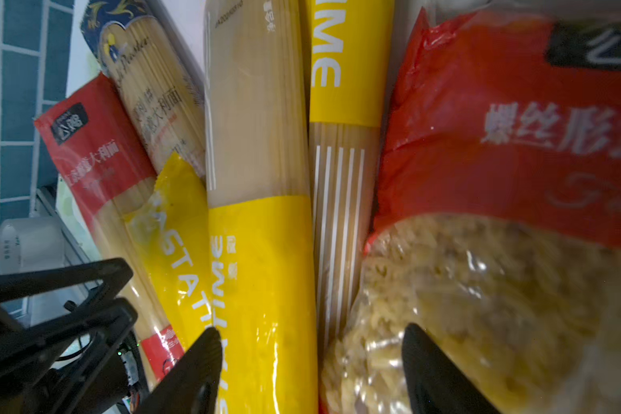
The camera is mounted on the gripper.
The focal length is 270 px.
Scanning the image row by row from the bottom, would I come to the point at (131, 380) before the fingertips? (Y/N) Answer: Y.
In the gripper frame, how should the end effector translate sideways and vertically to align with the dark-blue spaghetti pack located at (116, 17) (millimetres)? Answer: It's 159 mm left and 103 mm up.
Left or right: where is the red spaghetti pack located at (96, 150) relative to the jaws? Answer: left
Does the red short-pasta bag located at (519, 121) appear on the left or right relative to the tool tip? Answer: The answer is right.
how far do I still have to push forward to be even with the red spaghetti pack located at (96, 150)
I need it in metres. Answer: Around 0.161 m to go.
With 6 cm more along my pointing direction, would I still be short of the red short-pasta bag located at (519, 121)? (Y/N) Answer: N.
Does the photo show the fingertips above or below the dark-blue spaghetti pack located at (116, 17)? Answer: In the photo, the fingertips are below the dark-blue spaghetti pack located at (116, 17).
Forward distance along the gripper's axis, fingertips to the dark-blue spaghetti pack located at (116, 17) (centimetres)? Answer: 20.6 cm or so.
